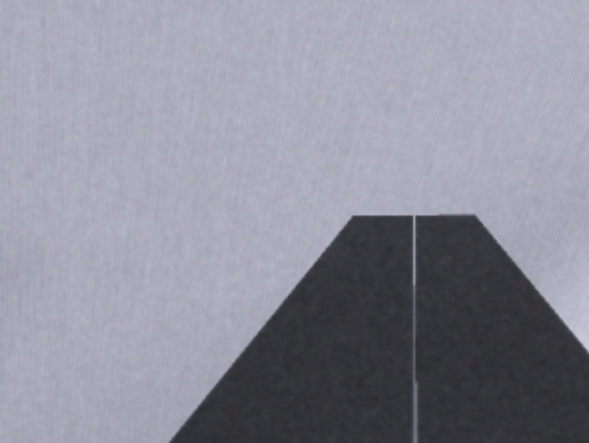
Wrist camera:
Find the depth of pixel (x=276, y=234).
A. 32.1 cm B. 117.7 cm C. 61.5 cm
A
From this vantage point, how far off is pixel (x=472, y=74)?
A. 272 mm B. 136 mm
A
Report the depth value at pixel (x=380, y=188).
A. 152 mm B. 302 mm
B
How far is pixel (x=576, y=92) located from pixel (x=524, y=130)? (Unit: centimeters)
2.5 cm
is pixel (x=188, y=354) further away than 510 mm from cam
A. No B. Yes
A
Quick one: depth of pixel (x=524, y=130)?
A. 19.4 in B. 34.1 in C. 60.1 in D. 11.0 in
D
